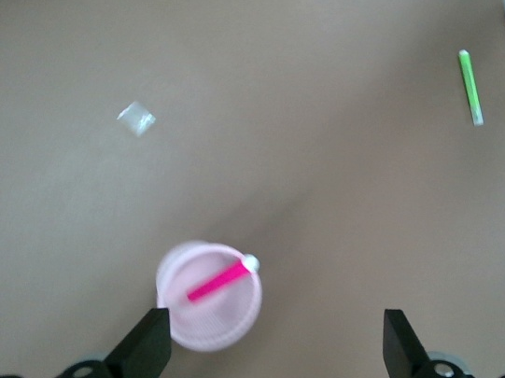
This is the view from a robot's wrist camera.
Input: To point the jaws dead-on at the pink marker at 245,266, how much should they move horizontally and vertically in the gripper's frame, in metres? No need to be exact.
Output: left by 0.04 metres, then down by 0.03 metres
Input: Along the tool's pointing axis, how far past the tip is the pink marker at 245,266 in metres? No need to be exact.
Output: 0.16 metres
